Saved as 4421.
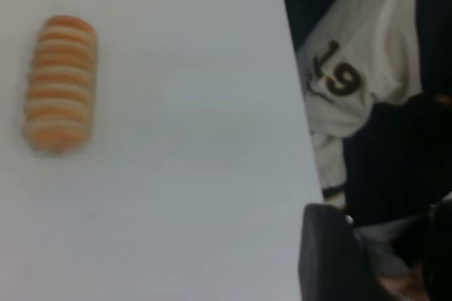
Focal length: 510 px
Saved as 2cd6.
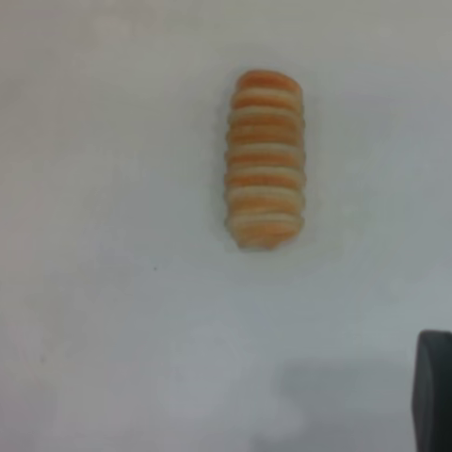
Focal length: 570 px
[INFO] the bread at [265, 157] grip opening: 6.3 cm
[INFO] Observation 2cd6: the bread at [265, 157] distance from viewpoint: 43.5 cm
